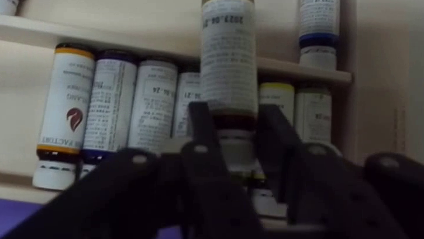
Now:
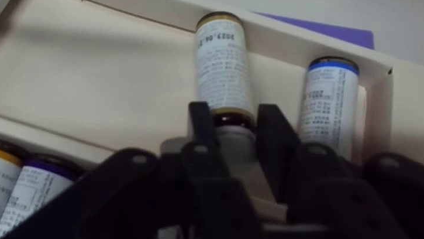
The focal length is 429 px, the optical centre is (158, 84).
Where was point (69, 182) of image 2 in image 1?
[135, 67]
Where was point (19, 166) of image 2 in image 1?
[94, 60]
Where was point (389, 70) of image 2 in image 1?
out of view
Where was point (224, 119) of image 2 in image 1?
moved
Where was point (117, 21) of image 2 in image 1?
out of view
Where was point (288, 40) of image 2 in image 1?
out of view
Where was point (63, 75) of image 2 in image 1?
out of view
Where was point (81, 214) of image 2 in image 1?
on the gripper
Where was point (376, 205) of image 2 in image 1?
on the gripper
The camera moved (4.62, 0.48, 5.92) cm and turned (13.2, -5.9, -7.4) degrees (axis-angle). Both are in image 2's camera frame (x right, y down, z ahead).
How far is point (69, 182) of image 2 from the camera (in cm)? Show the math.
Match in image 1: (135, 67)
Lens distortion: small
With the camera's turn undone = (135, 67) rotated by (-13.2, 5.9, 7.4) degrees = (175, 167)
Parallax in x = 175 − 69 = 106 px
Pixels from centre = 175 − 158 = 17 px
Depth = (focal length × move right − pixels from centre × move ahead) ÷ parallax = (429 × 4.62 − 17 × 5.92) ÷ 106 = (1981.98 − 100.64) ÷ 106 = 1881.34 ÷ 106 = 17.7 cm
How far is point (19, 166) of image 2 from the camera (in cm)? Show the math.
Match in image 1: (94, 60)
Lens distortion: small
With the camera's turn undone = (94, 60) rotated by (-13.2, 5.9, 7.4) degrees = (135, 154)
Parallax in x = 135 − 19 = 116 px
Pixels from centre = 135 − 158 = -23 px
Depth = (focal length × move right − pixels from centre × move ahead) ÷ parallax = (429 × 4.62 − (-23) × 5.92) ÷ 116 = (1981.98 − (-136.16)) ÷ 116 = 2118.14 ÷ 116 = 18.3 cm
